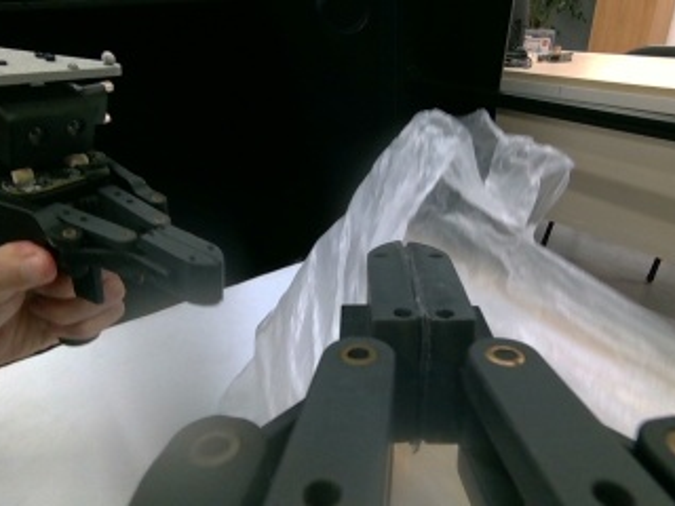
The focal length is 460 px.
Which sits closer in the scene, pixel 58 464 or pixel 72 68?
pixel 72 68

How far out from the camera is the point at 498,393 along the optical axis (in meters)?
0.060

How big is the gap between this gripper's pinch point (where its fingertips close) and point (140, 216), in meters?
0.165

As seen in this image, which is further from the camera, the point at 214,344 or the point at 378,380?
the point at 214,344

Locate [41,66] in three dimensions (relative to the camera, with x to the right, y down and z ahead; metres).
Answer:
(-0.147, -0.093, 0.235)

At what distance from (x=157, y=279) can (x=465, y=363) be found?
0.576 ft

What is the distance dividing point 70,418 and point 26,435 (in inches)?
1.38

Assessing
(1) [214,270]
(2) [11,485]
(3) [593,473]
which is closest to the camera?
(3) [593,473]

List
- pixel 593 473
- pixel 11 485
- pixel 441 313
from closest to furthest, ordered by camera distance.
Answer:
pixel 593 473 < pixel 441 313 < pixel 11 485

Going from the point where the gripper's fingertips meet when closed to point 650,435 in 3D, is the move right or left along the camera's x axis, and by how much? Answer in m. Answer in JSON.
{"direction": "right", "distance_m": 0.022}

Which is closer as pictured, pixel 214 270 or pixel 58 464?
pixel 214 270

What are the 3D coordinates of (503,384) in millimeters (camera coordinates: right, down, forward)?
(23, 18, 61)

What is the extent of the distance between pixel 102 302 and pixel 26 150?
0.084 m

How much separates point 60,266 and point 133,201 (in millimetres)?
46

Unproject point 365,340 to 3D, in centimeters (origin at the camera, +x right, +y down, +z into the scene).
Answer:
(0.5, 1.4, 7.5)

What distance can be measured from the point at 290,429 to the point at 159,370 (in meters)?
0.464

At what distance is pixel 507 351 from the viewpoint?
0.230ft

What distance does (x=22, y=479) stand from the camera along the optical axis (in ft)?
1.265

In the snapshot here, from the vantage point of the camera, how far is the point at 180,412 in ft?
1.414

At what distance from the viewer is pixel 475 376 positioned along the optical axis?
0.065 meters

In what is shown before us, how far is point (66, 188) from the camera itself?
239 mm

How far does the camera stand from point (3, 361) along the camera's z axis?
0.278 meters

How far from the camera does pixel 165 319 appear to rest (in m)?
0.561

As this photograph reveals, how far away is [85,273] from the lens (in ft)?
0.755

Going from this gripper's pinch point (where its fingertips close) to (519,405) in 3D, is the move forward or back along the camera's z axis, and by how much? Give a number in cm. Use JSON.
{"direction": "back", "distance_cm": 5.5}

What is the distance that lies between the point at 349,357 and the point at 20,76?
0.232 meters

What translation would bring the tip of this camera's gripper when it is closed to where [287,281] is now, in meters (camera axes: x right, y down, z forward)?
(-0.080, 0.031, 0.498)
